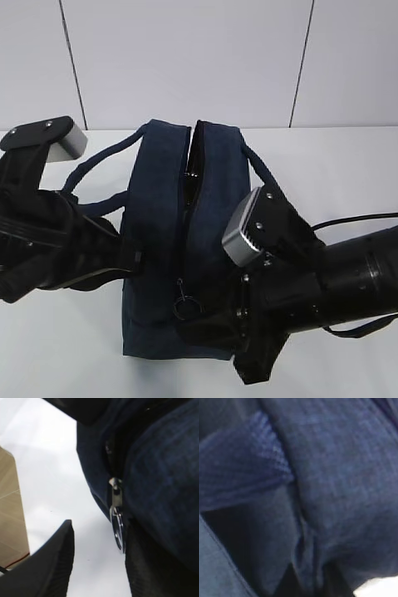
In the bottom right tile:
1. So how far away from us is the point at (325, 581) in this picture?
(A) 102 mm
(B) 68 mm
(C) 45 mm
(A)
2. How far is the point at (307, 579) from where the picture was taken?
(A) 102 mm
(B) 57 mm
(A)
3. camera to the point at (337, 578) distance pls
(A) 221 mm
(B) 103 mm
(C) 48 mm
(B)
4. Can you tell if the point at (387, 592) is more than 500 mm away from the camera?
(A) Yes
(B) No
(B)
